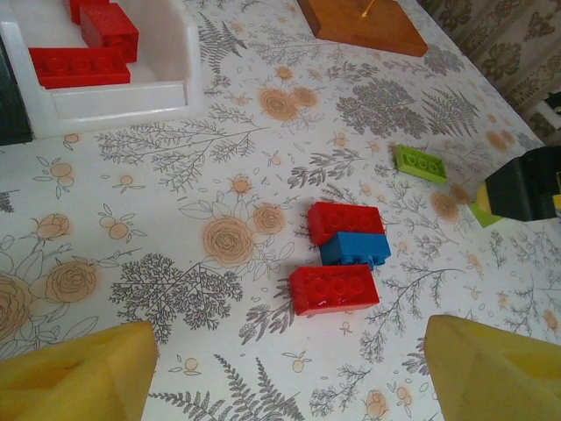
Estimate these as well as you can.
Prompt: To centre the lime green brick at (415, 162) in view, should the wrist camera pan right or left?
Response: right

Prompt: In a NumPy image array indexed as img[row, col] with row 0 at the top, is the row index of the lime green brick at (415, 162) smaller than that of the blue brick at (347, 247)?
Response: yes

Prompt: If a grayscale depth render shows close things white and distant things black, which would be blacker, the blue brick at (347, 247) or the lime green brick at (415, 162)?
Response: the lime green brick

